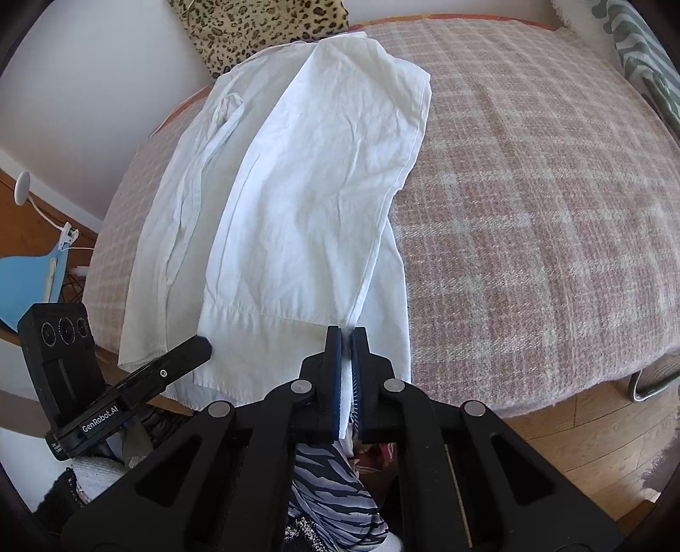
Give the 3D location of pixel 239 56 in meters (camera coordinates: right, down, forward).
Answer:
(-0.237, -0.494, 0.422)

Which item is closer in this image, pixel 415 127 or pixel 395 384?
pixel 395 384

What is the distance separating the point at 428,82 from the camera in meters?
0.20

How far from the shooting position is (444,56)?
0.24m

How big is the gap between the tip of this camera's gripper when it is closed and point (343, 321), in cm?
1.7

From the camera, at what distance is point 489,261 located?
6.17 inches

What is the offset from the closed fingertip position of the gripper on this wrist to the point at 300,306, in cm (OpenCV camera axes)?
(-2.6, -1.4, 2.7)

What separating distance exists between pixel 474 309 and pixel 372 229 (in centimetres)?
8.6

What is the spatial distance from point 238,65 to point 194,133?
0.745 ft

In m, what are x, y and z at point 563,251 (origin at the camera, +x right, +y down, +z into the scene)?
(0.159, -0.013, 0.138)

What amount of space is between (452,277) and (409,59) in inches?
12.00

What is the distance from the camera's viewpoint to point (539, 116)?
17.3 centimetres

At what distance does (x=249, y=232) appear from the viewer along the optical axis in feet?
0.62

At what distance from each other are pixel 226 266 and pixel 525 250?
0.710ft

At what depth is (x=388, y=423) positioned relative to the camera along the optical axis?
66 millimetres

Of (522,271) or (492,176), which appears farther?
(492,176)

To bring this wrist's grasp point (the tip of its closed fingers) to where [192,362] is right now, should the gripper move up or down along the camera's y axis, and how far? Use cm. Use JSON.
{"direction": "down", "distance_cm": 2.7}

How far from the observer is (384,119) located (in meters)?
0.21

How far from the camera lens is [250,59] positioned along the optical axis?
393 mm

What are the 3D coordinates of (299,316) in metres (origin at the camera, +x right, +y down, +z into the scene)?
(-0.025, 0.028, 0.154)

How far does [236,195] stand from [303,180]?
59 mm

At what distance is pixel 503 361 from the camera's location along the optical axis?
0.14 meters

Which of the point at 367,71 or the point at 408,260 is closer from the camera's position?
the point at 408,260

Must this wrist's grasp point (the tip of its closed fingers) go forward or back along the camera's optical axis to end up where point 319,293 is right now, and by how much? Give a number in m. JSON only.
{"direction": "forward", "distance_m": 0.027}

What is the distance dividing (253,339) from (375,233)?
0.11 meters

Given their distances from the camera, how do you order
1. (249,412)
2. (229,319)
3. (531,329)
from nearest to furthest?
1. (249,412)
2. (531,329)
3. (229,319)

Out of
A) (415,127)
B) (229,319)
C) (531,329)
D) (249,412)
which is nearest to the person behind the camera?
(249,412)
